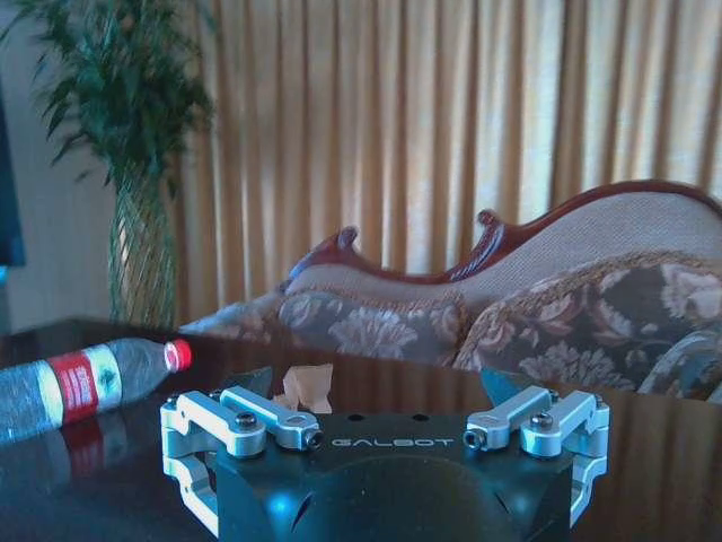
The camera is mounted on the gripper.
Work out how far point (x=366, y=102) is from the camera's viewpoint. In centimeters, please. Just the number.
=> 228.6
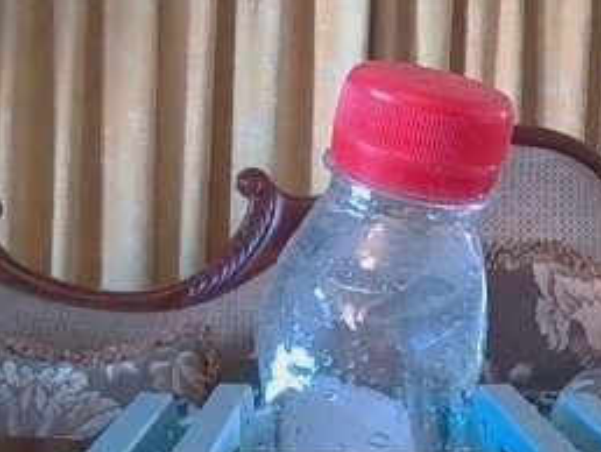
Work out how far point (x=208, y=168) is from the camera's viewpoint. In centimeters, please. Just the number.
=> 239.5
